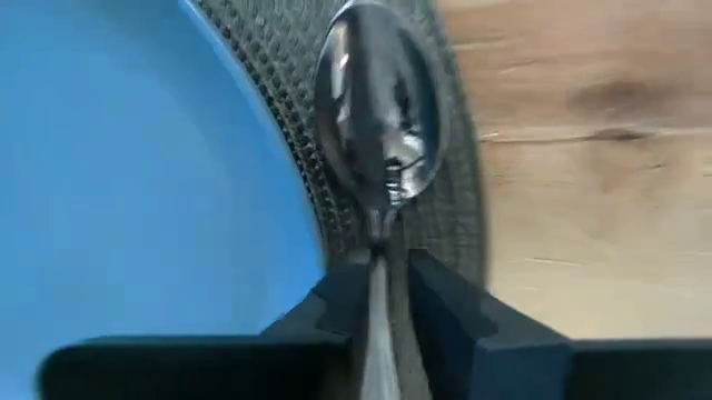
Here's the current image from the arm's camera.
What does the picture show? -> A metal spoon lies on a dark textured placemat beside a blue plate on a wooden table, with black gripper fingers around its handle.
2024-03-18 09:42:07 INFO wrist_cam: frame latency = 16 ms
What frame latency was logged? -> 16 ms
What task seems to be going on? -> The gripper seems to be picking up or placing a spoon beside a blue plate.
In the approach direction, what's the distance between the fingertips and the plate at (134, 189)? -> About 27 mm.
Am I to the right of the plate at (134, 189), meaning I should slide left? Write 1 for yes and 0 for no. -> 1
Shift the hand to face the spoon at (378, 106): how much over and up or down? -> That's 5 mm to the left and 47 mm up.
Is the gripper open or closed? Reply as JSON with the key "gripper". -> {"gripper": "open"}
